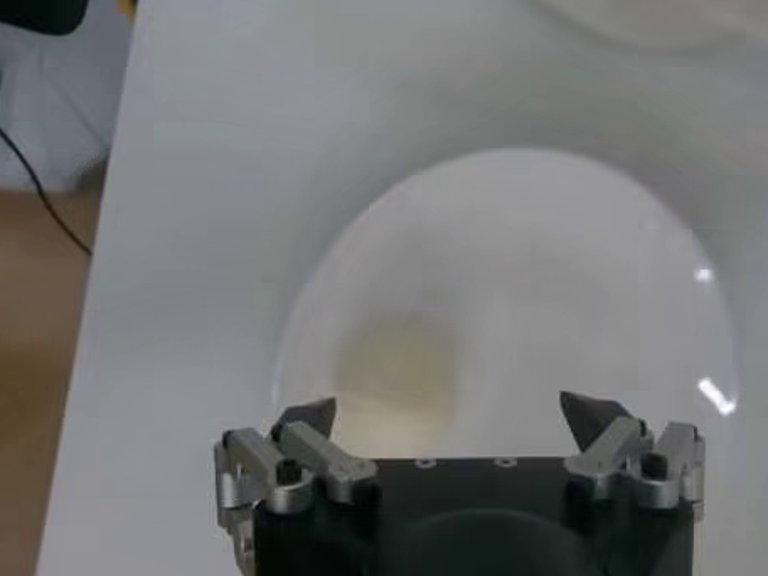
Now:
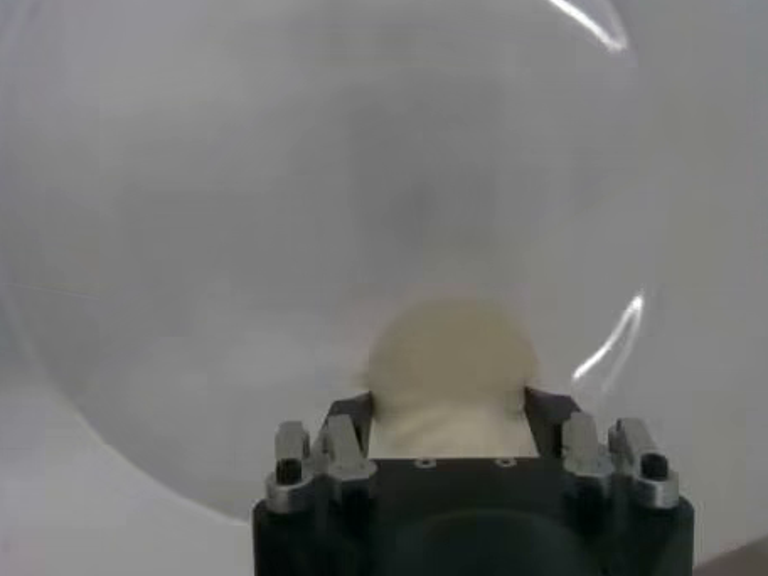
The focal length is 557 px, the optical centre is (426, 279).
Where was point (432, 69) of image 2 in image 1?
[587, 313]
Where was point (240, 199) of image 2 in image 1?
[429, 367]
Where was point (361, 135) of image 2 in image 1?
[523, 345]
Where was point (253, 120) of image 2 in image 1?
[457, 316]
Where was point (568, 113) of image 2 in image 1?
[674, 370]
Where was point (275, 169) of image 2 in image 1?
[459, 353]
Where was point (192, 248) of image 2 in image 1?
[387, 391]
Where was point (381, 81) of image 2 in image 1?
[550, 312]
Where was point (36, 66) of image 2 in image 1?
[343, 253]
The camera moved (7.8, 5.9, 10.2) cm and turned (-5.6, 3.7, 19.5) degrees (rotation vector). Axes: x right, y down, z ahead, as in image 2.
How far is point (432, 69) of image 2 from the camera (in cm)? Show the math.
In image 1: (587, 313)
Lens distortion: small
Corrected for the turn = (587, 313) rotated by (5.6, -3.7, -19.5) degrees = (543, 210)
Parallax in y = 210 − 69 = 141 px
Pixels from centre = 210 − 279 = -69 px
Depth = (focal length × move down − pixels from centre × move ahead) / parallax = (557 × 5.9 − (-69) × 10.2) / 141 = (3286.3 − (-703.8)) / 141 = 3990.1 / 141 = 28.3 cm
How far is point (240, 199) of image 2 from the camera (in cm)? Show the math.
In image 1: (429, 367)
Lens distortion: small
Corrected for the turn = (429, 367) rotated by (5.6, -3.7, -19.5) degrees = (414, 313)
Parallax in x = 414 − 240 = 174 px
Pixels from centre = 414 − 426 = -12 px
Depth = (focal length × move right − pixels from centre × move ahead) / parallax = (557 × 7.8 − (-12) × 10.2) / 174 = (4344.6 − (-122.4)) / 174 = 4467 / 174 = 25.7 cm
